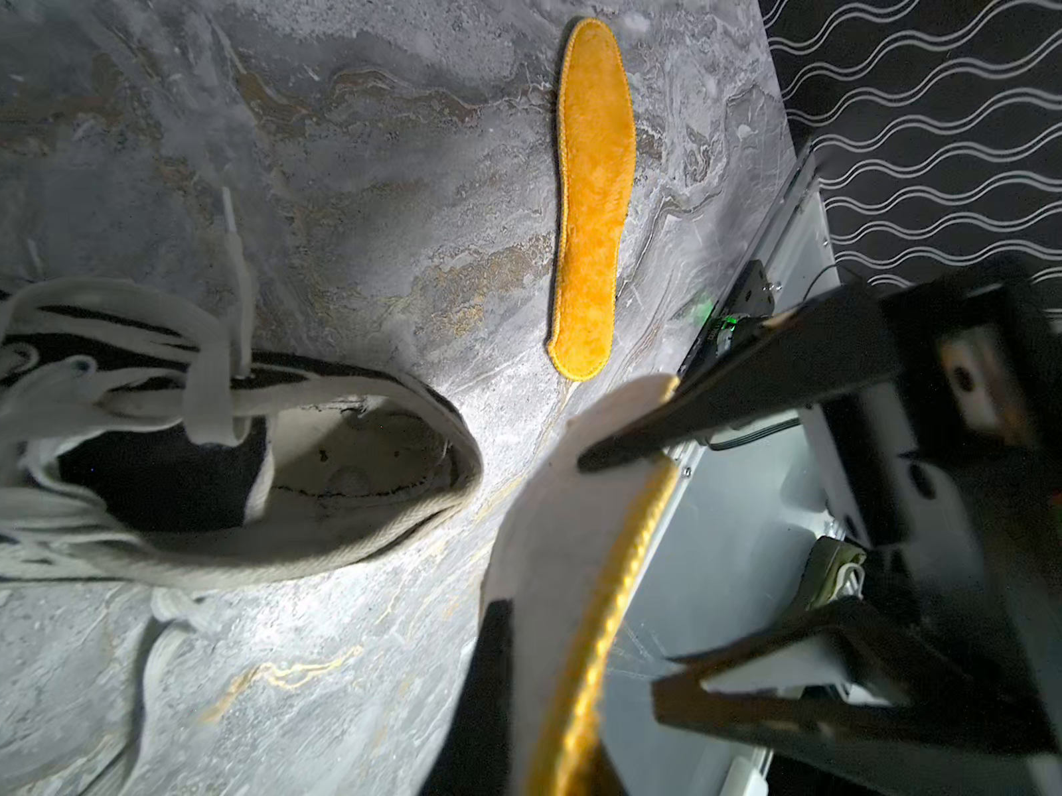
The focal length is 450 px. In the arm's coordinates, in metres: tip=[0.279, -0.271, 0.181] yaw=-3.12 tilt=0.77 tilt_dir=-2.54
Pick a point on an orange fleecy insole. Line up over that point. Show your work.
Orange fleecy insole: pixel (593, 111)
Going straight down, the gripper lands at: (332, 472)
Offset right in the picture ≈ 0.179 m
Offset up in the picture ≈ 0.205 m
Picture right, in the arm's axes = (cos(yaw), sin(yaw)) = (cos(-3.12), sin(-3.12)) = (-1.000, -0.022)
Picture up, in the arm's axes = (-sin(yaw), cos(yaw)) = (0.022, -1.000)
Move = offset right × picture right + offset up × picture up = 0.179 × (-1.000, -0.022) + 0.205 × (0.022, -1.000) = (-0.174, -0.209) m
New position = tip + move = (0.279, -0.271) + (-0.174, -0.209) = (0.105, -0.480) m
Distance to move = √((-0.174)² + (-0.209)²) = 0.272 m
Lined up before moving (within 0.02 m)? 0.272 ≥ 0.02, so no
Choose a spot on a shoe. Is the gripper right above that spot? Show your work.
Shoe: pixel (296, 473)
Going straight down, the gripper lands at: (332, 472)
Offset right in the picture ≈ -0.015 m
Offset up in the picture ≈ 0.001 m
Picture right, in the arm's axes = (cos(yaw), sin(yaw)) = (cos(-3.12), sin(-3.12)) = (-1.000, -0.022)
Picture up, in the arm's axes = (-sin(yaw), cos(yaw)) = (0.022, -1.000)
Move = offset right × picture right + offset up × picture up = -0.015 × (-1.000, -0.022) + 0.001 × (0.022, -1.000) = (0.015, -0.001) m
New position = tip + move = (0.279, -0.271) + (0.015, -0.001) = (0.294, -0.272) m
Distance to move = √(0.015² + (-0.001)²) = 0.015 m
Lined up (within 0.02 m)? 0.015 < 0.02, so yes
